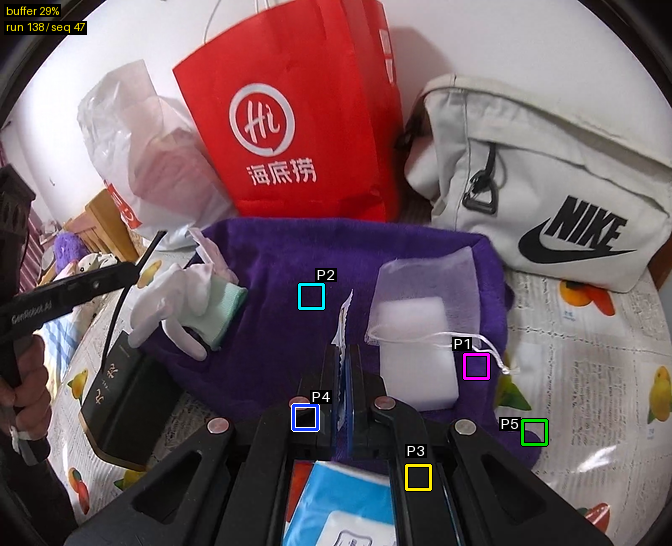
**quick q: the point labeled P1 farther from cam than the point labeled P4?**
Yes

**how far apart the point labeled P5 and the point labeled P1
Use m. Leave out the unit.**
0.082

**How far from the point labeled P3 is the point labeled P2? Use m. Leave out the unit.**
0.212

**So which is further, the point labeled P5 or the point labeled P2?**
point labeled P2

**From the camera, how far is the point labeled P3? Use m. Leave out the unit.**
0.047

